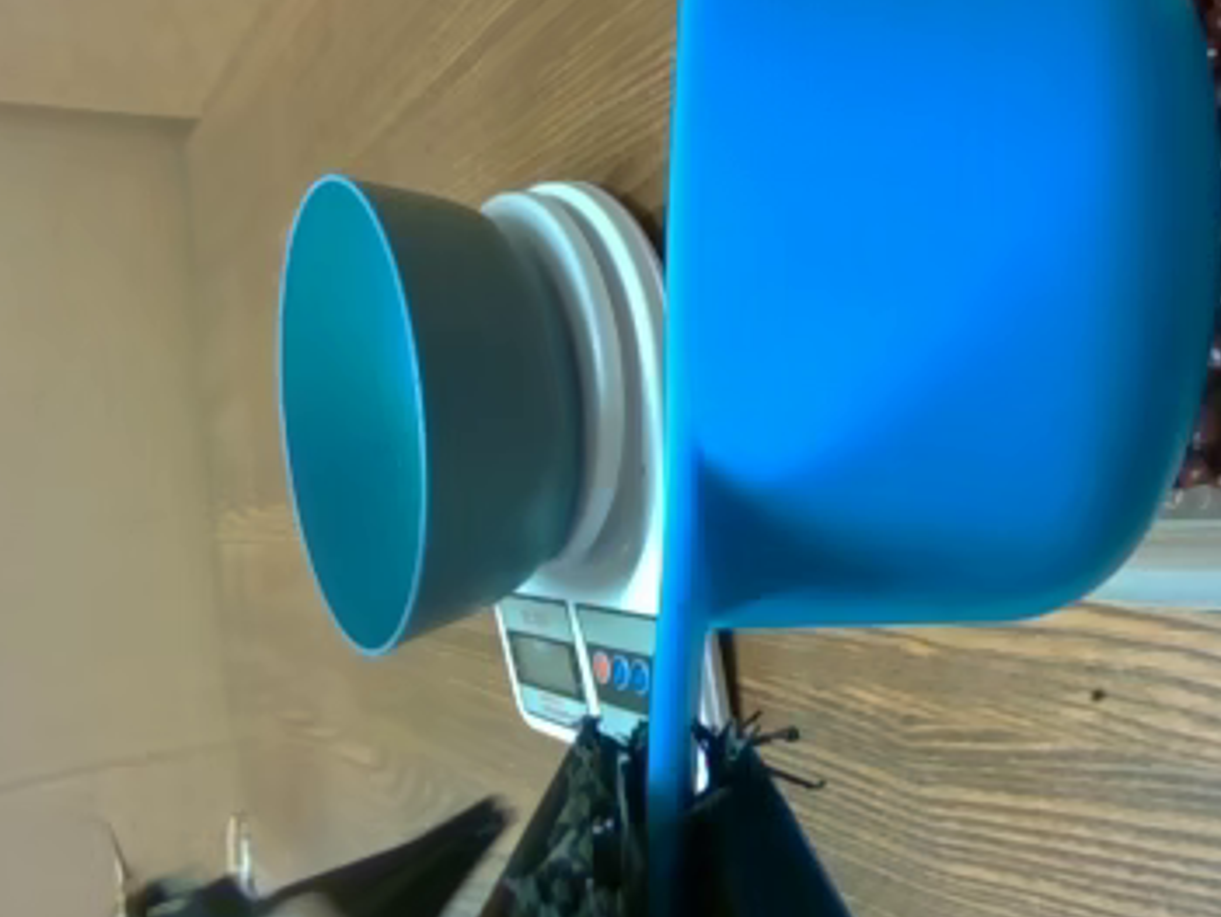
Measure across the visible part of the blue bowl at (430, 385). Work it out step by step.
Real span ≈ 13.7 cm
Edge pixels: (417, 195), (441, 623)
Span in the image = √((441 − 417)² + (623 − 195)²) = 429 px
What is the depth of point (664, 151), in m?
0.41
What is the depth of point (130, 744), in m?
1.07
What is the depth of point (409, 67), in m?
0.60
